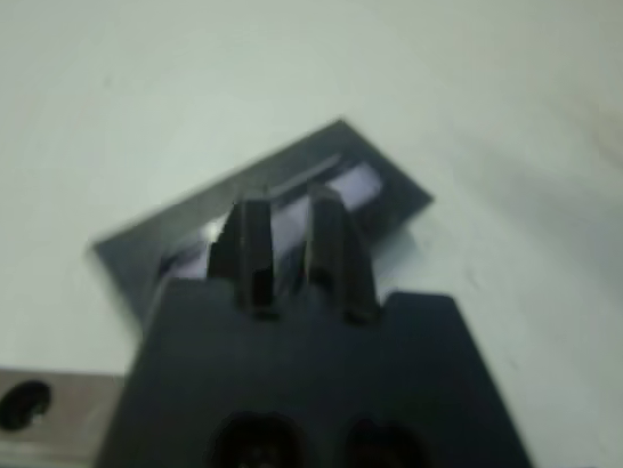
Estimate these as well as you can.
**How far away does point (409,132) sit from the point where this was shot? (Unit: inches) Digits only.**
8.2

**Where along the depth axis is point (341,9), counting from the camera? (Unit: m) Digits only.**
0.271

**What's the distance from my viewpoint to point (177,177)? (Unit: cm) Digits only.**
16.8

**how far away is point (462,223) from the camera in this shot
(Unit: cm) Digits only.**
17.5

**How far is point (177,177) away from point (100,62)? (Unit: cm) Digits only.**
11.1

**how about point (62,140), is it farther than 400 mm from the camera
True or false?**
false

